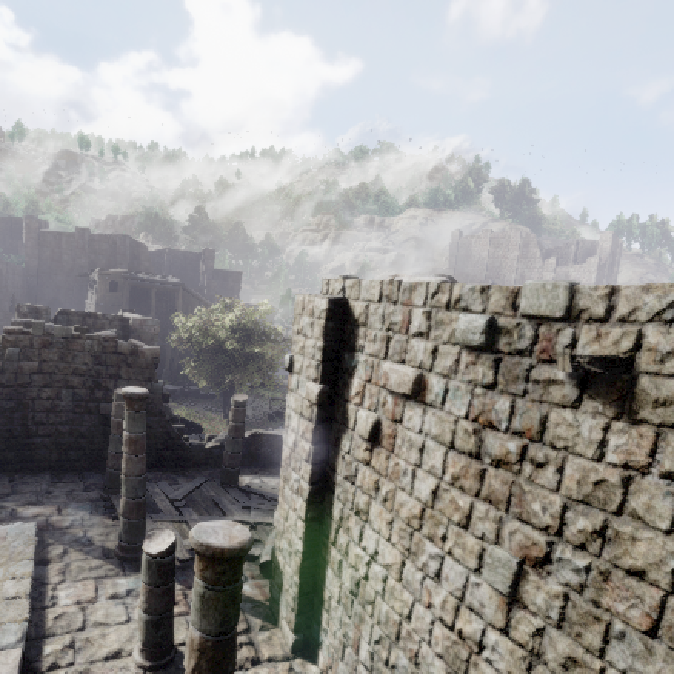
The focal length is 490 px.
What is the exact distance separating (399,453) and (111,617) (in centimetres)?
659

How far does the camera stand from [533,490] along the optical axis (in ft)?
16.8

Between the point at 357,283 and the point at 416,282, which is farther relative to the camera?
the point at 357,283

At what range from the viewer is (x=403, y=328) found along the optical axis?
7103mm

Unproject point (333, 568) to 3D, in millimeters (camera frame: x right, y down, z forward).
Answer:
(-91, 3959, 8204)

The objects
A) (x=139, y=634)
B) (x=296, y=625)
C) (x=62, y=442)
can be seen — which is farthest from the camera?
(x=62, y=442)

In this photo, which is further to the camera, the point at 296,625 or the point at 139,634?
the point at 296,625

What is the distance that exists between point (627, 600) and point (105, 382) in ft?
50.7

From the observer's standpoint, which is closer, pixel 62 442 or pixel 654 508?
pixel 654 508

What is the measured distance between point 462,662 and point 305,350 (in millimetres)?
5110

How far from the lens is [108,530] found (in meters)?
12.0

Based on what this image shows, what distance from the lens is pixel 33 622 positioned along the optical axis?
8.19 meters

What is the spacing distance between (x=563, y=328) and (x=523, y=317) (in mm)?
480

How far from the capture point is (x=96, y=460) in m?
15.9

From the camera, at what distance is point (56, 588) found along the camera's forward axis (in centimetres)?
924

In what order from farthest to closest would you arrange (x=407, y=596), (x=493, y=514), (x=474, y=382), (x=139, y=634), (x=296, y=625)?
(x=296, y=625) → (x=139, y=634) → (x=407, y=596) → (x=474, y=382) → (x=493, y=514)

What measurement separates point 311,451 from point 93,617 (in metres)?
5.33

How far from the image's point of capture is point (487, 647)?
5385mm

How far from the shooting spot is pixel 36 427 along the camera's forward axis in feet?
48.8

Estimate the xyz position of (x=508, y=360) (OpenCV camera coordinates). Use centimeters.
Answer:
(183, 28, 557)

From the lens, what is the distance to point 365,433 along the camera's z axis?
24.4ft

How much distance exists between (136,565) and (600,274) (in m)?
71.3

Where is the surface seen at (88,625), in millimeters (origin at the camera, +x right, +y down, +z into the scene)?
(-4600, 5349, 8388)
